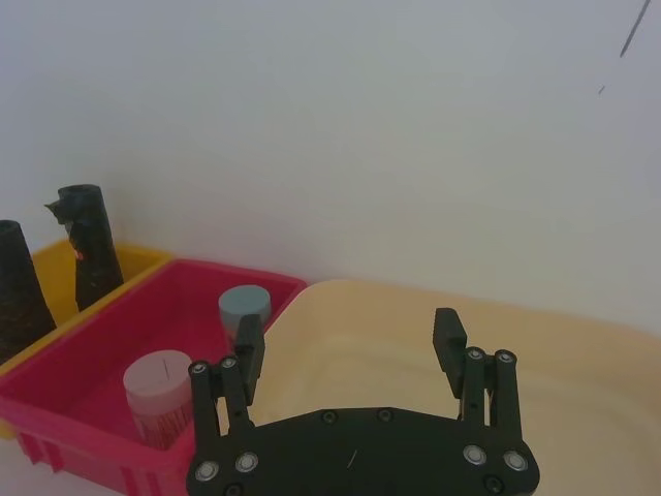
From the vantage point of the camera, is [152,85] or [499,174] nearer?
[499,174]

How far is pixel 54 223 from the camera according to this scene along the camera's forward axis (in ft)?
1.865

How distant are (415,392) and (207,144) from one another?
1.108 ft

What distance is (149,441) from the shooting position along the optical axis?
0.296 m

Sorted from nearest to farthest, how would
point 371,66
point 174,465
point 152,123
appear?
point 174,465 → point 371,66 → point 152,123

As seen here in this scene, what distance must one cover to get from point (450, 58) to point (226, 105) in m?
0.222

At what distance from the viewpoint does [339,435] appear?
0.110 meters

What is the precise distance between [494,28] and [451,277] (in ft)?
0.719

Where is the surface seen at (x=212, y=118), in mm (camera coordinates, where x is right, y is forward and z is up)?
(-126, 423, 136)

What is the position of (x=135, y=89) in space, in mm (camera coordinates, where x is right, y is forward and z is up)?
(-213, 436, 172)

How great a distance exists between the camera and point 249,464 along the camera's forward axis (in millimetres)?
103

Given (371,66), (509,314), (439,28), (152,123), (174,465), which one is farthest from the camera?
(152,123)

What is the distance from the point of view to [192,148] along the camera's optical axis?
1.468ft

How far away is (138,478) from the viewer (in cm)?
26.3

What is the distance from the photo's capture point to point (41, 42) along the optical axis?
0.443 metres

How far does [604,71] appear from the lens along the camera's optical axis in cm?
28.2

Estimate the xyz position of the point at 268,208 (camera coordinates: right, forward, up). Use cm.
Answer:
(-7.2, 45.0, 4.4)

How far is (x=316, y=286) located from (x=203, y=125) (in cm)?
20.9

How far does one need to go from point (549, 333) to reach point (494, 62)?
25.0 cm

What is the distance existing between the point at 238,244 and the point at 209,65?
0.646ft

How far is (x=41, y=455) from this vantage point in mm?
311

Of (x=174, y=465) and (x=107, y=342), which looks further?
(x=107, y=342)
